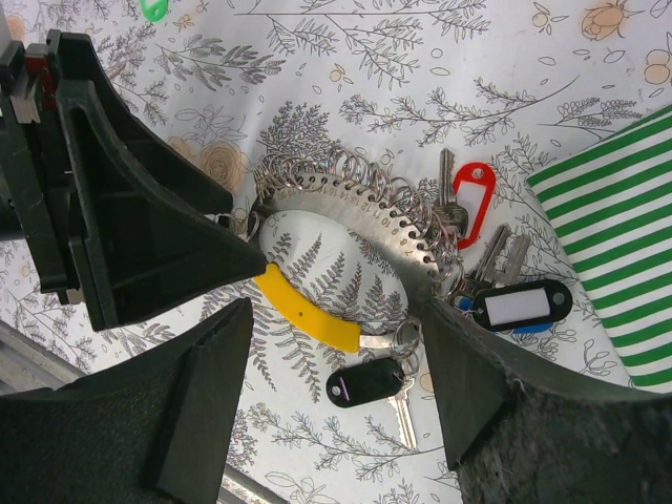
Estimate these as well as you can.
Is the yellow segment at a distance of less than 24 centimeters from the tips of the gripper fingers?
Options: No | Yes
Yes
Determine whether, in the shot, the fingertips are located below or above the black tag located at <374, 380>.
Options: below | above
above
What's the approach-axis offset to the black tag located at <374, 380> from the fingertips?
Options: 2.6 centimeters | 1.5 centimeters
1.5 centimeters
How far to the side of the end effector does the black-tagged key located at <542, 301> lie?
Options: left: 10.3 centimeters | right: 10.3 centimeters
right: 10.3 centimeters
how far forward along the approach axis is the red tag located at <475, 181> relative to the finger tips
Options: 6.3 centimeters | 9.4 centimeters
9.4 centimeters
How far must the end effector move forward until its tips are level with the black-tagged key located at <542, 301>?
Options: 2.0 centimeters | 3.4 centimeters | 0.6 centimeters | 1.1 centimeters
3.4 centimeters
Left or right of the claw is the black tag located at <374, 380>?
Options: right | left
right
